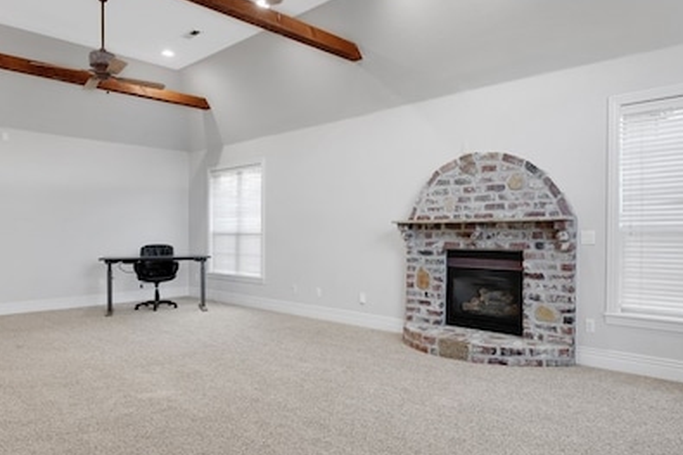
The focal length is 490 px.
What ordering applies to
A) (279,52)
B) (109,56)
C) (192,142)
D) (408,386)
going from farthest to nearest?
(192,142)
(279,52)
(109,56)
(408,386)

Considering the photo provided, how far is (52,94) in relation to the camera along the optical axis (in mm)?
6890

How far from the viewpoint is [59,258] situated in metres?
7.42

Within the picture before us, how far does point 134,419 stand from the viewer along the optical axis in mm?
3025

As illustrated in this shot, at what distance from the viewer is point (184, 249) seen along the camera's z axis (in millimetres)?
8973

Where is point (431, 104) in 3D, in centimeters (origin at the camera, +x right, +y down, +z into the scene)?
(101, -137, 547)

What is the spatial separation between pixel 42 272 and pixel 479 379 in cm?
655

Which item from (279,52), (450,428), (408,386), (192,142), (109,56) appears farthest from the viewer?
(192,142)

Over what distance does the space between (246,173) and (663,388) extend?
6250 mm

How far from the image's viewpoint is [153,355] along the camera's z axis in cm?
461

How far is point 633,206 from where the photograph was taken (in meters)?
4.15

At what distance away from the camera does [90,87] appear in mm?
5688

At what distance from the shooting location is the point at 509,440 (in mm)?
2714

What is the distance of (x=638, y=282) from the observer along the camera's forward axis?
162 inches

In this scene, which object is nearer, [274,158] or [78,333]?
[78,333]

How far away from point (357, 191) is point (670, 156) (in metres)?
3.36

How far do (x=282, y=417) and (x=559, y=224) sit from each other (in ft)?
9.59

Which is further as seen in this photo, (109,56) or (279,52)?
(279,52)

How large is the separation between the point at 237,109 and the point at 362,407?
5397 mm

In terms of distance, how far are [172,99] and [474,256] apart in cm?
508

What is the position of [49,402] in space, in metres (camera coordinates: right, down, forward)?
(-2.01, 1.21, 3.33)

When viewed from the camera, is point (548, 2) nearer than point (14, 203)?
Yes

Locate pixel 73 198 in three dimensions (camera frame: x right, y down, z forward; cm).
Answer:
(-416, -45, 759)
